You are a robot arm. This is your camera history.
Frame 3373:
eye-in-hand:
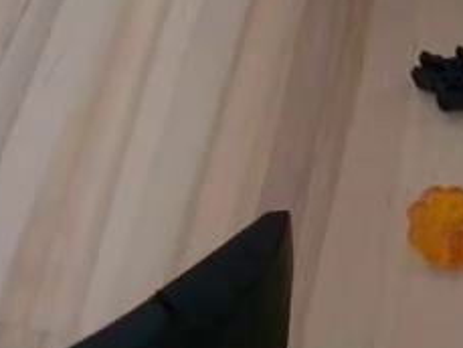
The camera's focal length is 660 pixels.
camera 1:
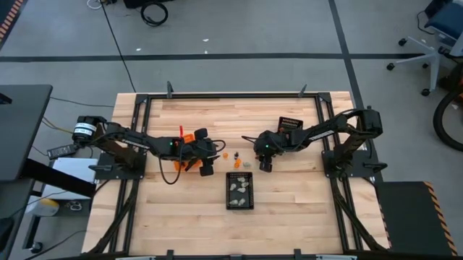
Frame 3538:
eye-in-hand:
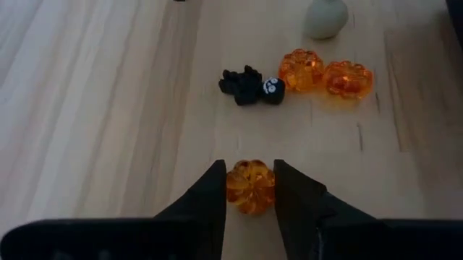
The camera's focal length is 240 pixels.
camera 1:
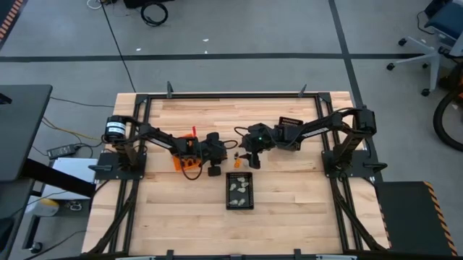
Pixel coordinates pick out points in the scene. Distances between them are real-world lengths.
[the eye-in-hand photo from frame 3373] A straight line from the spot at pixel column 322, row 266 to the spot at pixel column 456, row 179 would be 4.9 cm long.
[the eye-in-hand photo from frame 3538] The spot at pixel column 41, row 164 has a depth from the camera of 13.7 cm.
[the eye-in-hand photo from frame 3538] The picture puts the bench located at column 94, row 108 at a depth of 14.5 cm.
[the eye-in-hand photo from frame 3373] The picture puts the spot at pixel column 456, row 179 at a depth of 19.4 cm.
